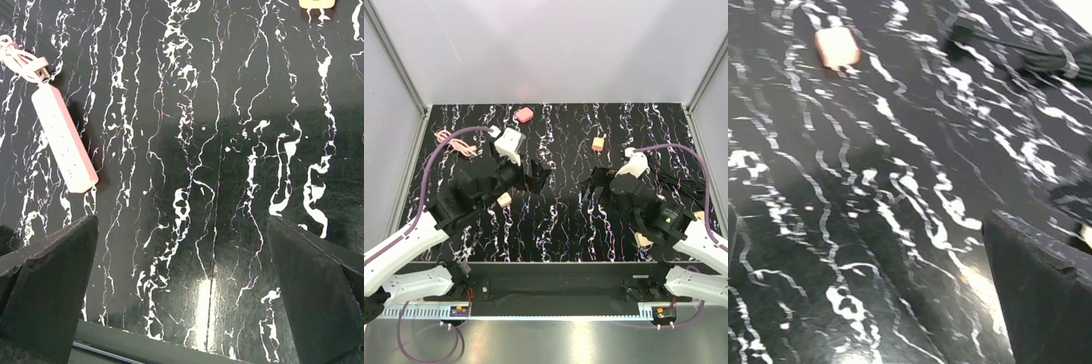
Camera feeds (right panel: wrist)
true width of the small orange cube located at (837, 48) = 5.2 centimetres
measured depth of the small orange cube located at (837, 48) = 57.6 centimetres
